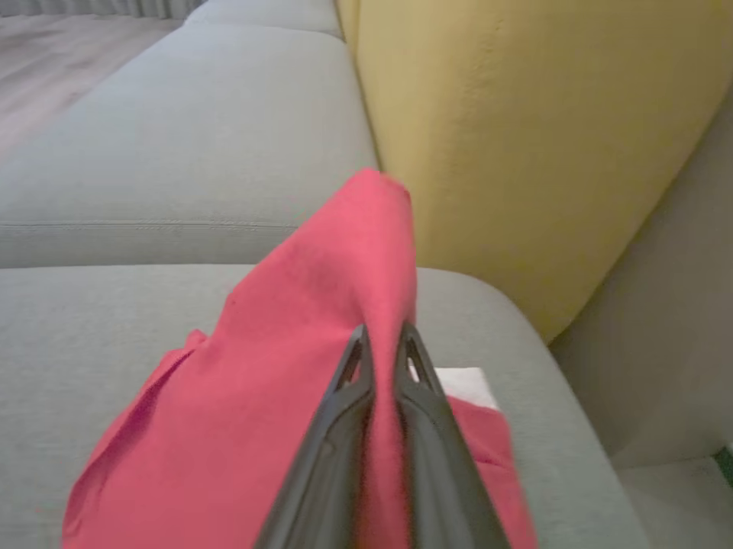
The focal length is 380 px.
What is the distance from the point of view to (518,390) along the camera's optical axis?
280 mm

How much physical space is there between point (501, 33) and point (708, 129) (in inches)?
10.98

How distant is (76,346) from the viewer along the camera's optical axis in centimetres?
26.2

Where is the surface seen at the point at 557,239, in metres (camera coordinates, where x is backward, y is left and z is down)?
(-0.437, -0.224, -0.042)

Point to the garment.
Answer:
[303,367]

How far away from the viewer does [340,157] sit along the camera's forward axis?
1.941ft

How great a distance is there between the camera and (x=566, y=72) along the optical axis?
32.9 cm

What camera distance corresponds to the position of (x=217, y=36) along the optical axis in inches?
41.45

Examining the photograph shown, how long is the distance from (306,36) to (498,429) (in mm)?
1286

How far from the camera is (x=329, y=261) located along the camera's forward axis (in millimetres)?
124

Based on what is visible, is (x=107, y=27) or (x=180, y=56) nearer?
(x=180, y=56)

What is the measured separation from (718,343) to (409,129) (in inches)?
17.81

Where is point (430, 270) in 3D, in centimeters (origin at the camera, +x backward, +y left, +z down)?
(-40.8, -6.9, -0.4)

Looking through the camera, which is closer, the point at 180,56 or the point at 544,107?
the point at 544,107

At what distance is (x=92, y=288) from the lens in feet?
1.030

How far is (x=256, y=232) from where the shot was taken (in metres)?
0.464

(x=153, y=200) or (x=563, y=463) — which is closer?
(x=563, y=463)

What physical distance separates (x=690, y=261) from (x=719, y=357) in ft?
0.381
